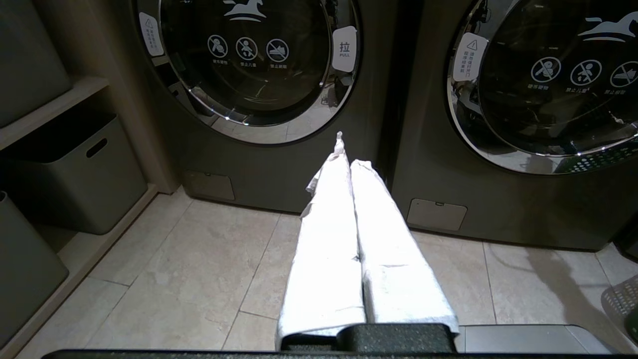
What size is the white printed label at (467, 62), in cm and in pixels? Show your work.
True size ~ 9.3 cm
Edges: (462, 80), (475, 35)
Apparent size = sqrt((475 - 462)**2 + (80 - 35)**2) = 47 px
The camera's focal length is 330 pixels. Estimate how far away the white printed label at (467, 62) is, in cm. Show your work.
Depth = focal length * true size / apparent size = 330 * 9.3 / 47 = 65.3 cm
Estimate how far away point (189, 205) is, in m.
1.180
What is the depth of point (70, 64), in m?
0.904
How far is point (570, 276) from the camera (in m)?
0.934
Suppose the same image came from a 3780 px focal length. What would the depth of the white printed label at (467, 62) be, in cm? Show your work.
Depth = focal length * true size / apparent size = 3780 * 9.3 / 47 = 748.0 cm
